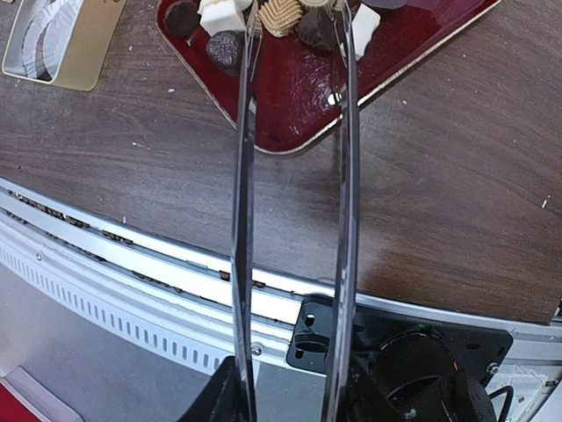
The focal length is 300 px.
Q: So how far away from us is pixel (124, 219) in this picture?
a) 9.5 inches
b) 20.4 inches
c) 43.7 inches
A: a
Q: Report the depth value at pixel (484, 287).
a) 48.9 inches
b) 26.7 inches
c) 14.5 inches
d) 7.9 inches
A: d
Q: Depth estimate for pixel (297, 367), please.
a) 9.1 inches
b) 34.2 inches
c) 14.1 inches
d) 22.0 inches
A: a
Q: Pixel (70, 148) is how far from the camera?
a) 20.0 inches
b) 9.4 inches
A: b
Q: Can you estimate how far pixel (70, 148) is from pixel (261, 383)?
a) 16.9 inches
b) 11.6 inches
A: b
Q: I need to know which is nearer the camera, pixel (196, 108) or pixel (261, 383).
a) pixel (261, 383)
b) pixel (196, 108)
A: b
Q: is the camera less than 3.9 inches away from pixel (391, 114)
a) No
b) Yes
A: a
